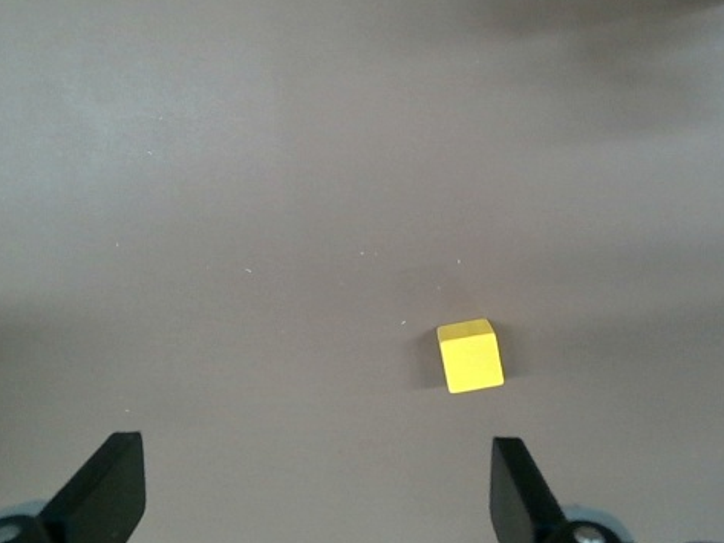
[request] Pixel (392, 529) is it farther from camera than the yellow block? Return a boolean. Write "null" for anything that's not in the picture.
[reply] true
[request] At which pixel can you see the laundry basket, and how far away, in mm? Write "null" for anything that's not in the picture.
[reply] null
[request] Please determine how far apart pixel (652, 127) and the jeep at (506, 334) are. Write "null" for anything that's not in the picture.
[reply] null
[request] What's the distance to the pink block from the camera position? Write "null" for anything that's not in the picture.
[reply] null
